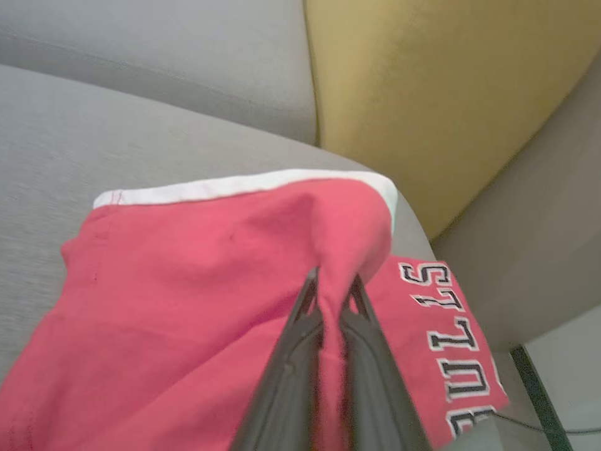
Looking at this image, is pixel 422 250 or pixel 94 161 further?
pixel 422 250

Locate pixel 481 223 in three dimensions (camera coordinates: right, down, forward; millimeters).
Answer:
(363, -5, 590)

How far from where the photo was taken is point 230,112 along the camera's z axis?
491 mm

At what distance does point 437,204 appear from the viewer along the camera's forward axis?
0.57 meters

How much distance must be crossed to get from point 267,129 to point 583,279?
0.56m

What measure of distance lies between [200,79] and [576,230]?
598mm

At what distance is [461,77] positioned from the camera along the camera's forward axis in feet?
1.36

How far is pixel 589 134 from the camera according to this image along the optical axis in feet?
1.41

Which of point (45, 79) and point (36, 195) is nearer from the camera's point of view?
point (36, 195)

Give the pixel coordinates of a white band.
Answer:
[228, 185]

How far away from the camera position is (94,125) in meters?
0.29

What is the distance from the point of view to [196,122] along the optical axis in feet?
1.17

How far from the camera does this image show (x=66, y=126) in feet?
0.92

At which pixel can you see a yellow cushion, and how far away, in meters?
(428, 94), 0.432 meters

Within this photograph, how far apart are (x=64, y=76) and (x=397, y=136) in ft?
1.54

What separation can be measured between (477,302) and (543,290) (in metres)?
0.11

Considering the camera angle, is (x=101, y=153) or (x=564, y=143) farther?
(x=564, y=143)

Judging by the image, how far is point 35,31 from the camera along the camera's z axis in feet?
1.46

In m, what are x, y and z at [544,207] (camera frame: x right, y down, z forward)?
(0.400, -0.032, 0.472)
